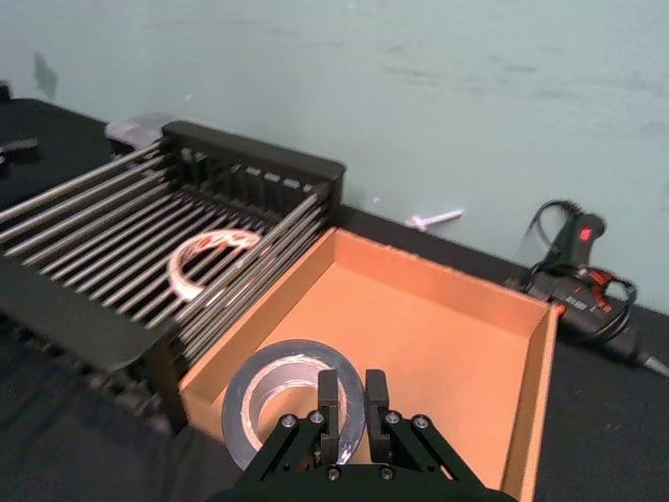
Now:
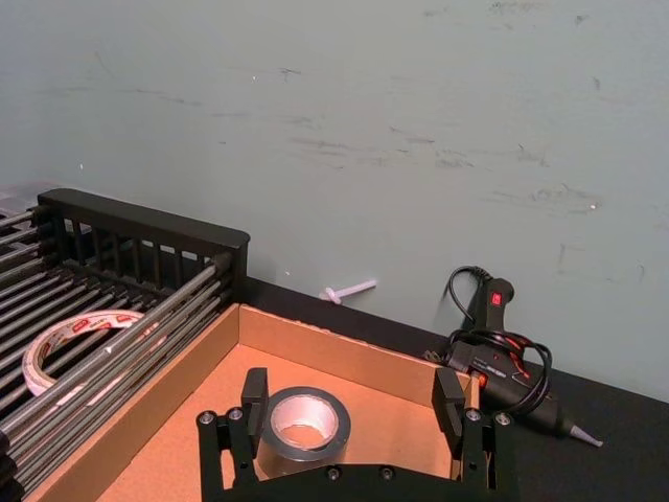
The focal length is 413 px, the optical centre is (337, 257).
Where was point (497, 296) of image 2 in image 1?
[586, 231]
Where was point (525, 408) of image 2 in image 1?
[601, 338]
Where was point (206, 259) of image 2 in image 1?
[307, 187]
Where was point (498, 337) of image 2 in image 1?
[581, 271]
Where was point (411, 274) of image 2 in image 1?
[498, 205]
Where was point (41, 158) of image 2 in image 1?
[154, 89]
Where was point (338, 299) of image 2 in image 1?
[423, 227]
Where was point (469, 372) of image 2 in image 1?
[550, 301]
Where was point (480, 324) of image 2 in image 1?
[565, 258]
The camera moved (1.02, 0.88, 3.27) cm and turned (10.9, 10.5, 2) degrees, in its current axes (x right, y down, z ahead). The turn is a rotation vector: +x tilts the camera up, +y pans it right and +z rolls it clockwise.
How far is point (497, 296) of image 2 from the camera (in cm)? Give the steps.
In image 1: (586, 231)
Lens distortion: small
Without the rotation = (586, 231) rotated by (-10.9, -10.5, -2) degrees = (493, 302)
Shift in y = 302 - 296 = 6 px, too small to triangulate
Estimated depth: about 34.7 cm
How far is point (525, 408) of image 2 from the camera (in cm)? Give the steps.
In image 1: (601, 338)
Lens distortion: small
Without the rotation = (601, 338) rotated by (-10.9, -10.5, -2) degrees = (519, 404)
Shift in x = 519 - 525 = -6 px, too small to triangulate
Estimated depth: about 29.7 cm
